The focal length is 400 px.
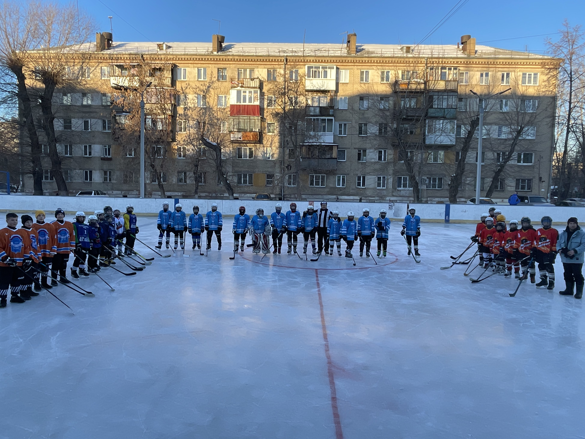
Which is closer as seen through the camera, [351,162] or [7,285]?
[7,285]

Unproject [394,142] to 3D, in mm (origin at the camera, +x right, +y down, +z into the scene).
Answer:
(8731, -6556, 33772)

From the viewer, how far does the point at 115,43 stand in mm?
40094

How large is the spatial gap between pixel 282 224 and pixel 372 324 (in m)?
5.90

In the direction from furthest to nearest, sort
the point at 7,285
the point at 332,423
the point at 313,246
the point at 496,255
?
the point at 313,246 > the point at 496,255 > the point at 7,285 > the point at 332,423

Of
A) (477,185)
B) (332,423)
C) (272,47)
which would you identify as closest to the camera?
(332,423)

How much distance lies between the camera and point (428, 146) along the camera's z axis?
34.1 metres

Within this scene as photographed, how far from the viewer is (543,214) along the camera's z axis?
797 inches

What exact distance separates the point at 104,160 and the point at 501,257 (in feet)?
114

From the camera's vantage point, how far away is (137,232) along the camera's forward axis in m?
12.3

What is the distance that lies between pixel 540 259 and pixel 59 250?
9.46 metres

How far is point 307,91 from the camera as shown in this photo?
34325mm

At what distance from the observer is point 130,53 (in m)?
34.1

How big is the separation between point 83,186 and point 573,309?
37910 mm

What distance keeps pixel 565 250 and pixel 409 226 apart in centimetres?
450

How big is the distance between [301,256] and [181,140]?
2615cm

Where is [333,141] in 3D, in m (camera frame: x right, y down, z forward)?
(3.56, -6.77, 34.50)

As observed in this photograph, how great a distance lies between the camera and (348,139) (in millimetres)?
34781

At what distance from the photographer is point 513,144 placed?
3138 cm

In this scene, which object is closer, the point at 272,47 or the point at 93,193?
the point at 93,193

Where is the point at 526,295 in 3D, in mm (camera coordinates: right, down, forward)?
(4482, 1465, 7567)

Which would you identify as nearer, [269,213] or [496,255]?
[496,255]

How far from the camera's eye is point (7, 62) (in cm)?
2641
